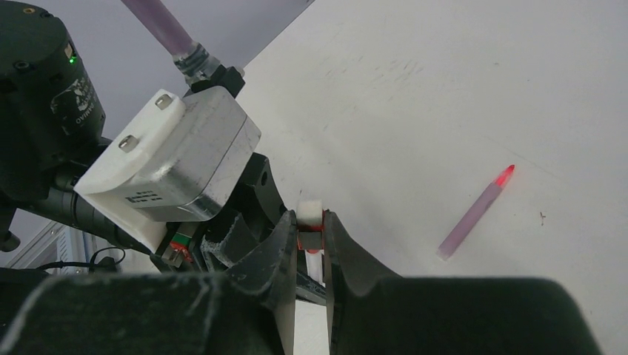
How far away from the viewer does the point at (78, 113) sit?
Answer:
Approx. 144 millimeters.
Which is farther from the spot the photo was taken from, the point at (58, 177) or the point at (598, 55)?
Answer:
The point at (598, 55).
How far off is the point at (294, 119) from whoever took this picture?
Answer:
Approx. 440 millimeters.
Would you say the point at (152, 249) lies more than 70 millimeters from where the camera is? (yes/no)
Answer:
Yes.
Give the depth of the point at (504, 53) relative to the camera.
Answer:
Approx. 344 millimeters.
